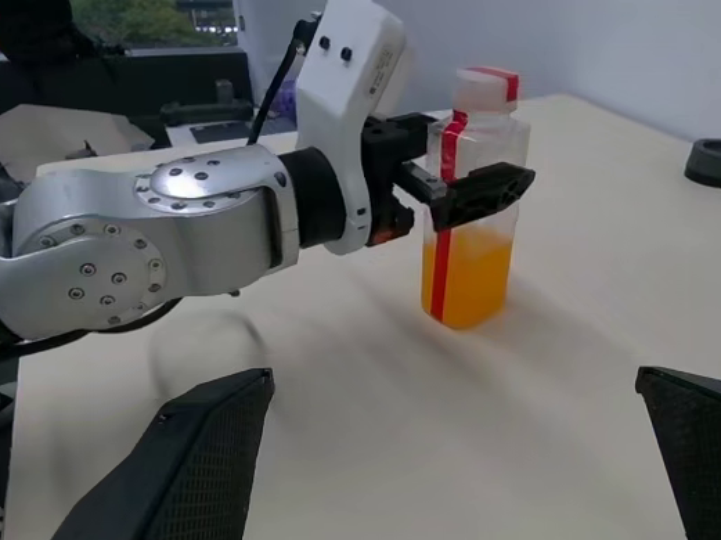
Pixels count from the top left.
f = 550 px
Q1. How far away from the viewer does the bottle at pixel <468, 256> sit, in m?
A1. 0.345 m.

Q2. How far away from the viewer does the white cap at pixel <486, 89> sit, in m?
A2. 0.270 m.

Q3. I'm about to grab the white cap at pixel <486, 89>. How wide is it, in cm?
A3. My estimate is 2.1 cm.

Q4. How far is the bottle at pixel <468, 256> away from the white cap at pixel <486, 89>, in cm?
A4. I'd say 10.5 cm.

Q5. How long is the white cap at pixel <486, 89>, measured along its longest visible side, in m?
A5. Roughly 0.032 m.

